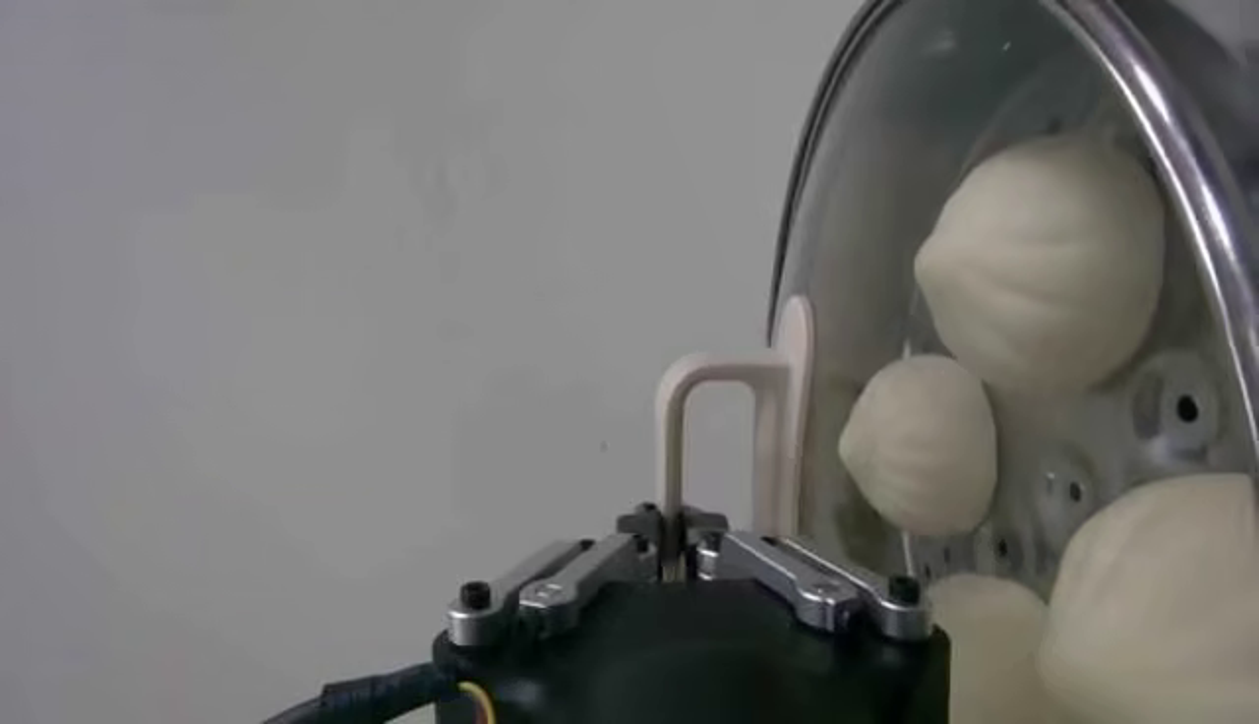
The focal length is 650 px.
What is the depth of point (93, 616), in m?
0.537
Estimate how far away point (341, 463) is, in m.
0.539
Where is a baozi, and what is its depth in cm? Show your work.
Pixel: (919, 433)
Endpoints: (839, 445), (994, 445)
Span in the image = 994 - 839 = 155 px
Actual span ~ 6.3 cm
Depth = focal length * actual span / span in the image = 650 * 6.3 / 155 = 26.4 cm
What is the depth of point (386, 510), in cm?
54.6
